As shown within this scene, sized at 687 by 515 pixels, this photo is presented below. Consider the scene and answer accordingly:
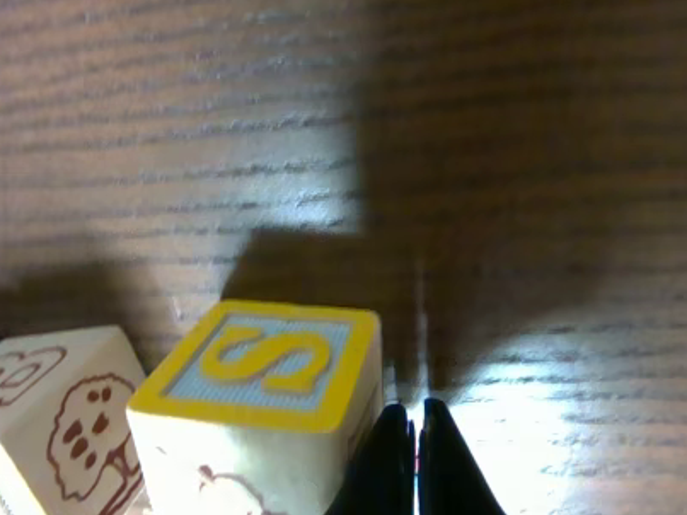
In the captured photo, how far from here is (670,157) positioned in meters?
0.073

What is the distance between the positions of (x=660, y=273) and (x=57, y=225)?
102mm

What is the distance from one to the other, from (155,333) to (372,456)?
5.5 cm

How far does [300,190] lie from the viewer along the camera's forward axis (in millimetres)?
89

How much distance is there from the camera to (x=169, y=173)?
95 millimetres

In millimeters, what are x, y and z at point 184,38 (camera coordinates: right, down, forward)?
(-23, -32, 83)

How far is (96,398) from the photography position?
101 millimetres

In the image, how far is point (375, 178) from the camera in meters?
0.085

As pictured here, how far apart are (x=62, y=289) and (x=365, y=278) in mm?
59

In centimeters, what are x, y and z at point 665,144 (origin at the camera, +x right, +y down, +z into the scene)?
(4.5, -1.6, 7.2)

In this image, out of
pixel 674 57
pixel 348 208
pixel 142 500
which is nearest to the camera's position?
pixel 674 57

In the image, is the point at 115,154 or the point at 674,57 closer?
the point at 674,57

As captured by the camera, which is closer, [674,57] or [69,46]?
[674,57]

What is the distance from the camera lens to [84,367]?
0.100 m

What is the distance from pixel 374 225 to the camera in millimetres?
89

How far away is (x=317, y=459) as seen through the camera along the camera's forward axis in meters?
0.076

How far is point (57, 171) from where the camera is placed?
99 mm

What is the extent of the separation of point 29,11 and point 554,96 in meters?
0.079

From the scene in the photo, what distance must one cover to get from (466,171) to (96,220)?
65 millimetres

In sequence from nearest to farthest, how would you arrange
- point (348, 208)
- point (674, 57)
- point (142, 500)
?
point (674, 57) < point (348, 208) < point (142, 500)

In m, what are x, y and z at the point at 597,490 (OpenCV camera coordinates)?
(0.048, 0.044, 0.100)

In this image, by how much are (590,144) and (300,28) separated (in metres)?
0.044

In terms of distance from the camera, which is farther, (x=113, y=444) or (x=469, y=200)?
(x=113, y=444)
